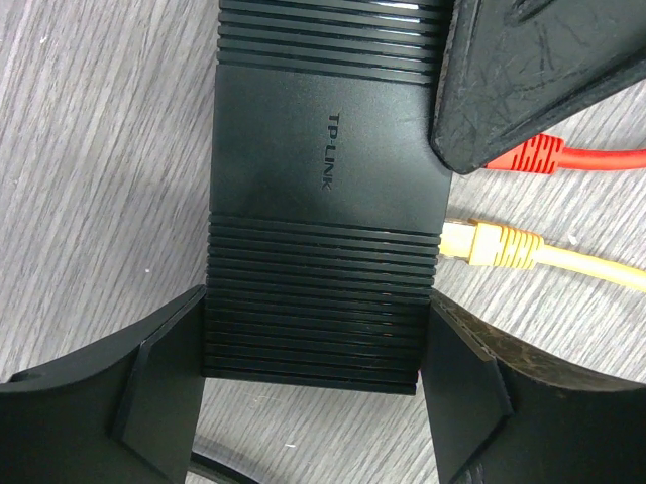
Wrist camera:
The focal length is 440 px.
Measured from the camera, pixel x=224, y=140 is 4.4 inches away.
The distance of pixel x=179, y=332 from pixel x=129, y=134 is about 2.7 inches.
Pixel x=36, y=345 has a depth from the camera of 6.1 inches.
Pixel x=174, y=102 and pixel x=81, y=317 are 3.2 inches apart.
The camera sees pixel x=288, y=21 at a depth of 4.2 inches.
